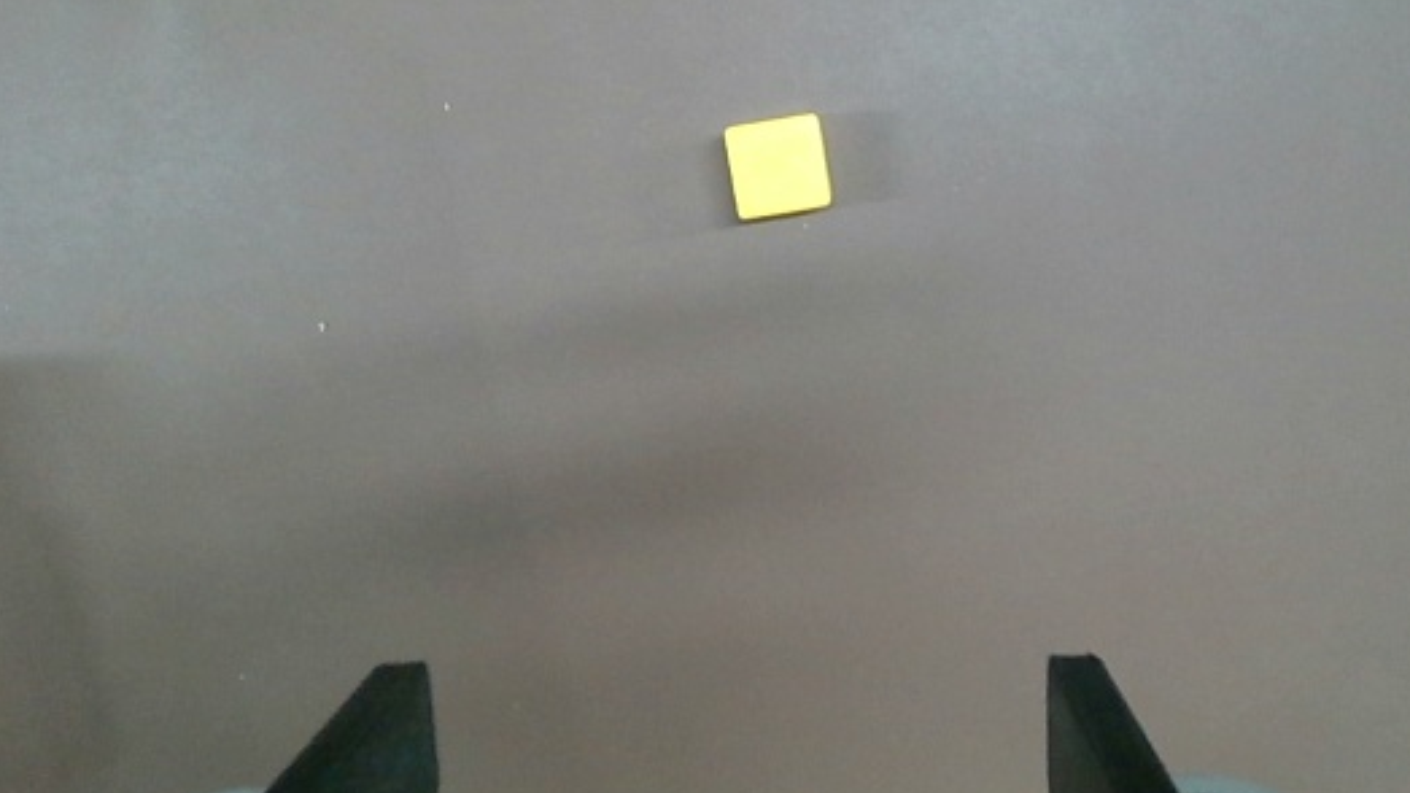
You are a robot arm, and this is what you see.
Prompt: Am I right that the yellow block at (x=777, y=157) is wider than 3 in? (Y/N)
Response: N

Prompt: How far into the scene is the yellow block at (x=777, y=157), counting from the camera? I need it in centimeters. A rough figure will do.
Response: 55

